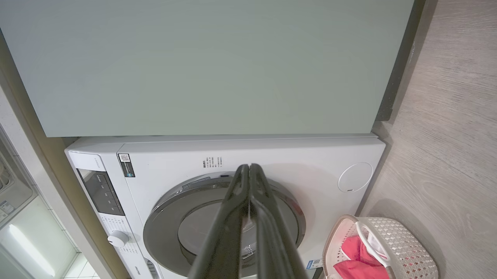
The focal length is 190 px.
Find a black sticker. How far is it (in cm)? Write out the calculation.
Position in the image: (126, 167)
Endpoints: (122, 153), (130, 177)
Size in the image = √((130 − 122)² + (177 − 153)²) = 25 px
Real size ≈ 6.5 cm
Depth = focal length × real size / size in the image = 190 × 6.5 / 25 = 49.4 cm
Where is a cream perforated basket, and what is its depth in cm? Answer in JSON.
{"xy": [408, 264], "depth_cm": 41.0}
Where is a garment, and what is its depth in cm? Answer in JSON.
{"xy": [363, 267], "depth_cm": 49.1}
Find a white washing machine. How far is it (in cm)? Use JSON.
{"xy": [156, 178], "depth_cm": 49.7}
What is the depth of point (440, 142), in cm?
43.0
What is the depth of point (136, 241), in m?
0.618
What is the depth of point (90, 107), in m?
0.401
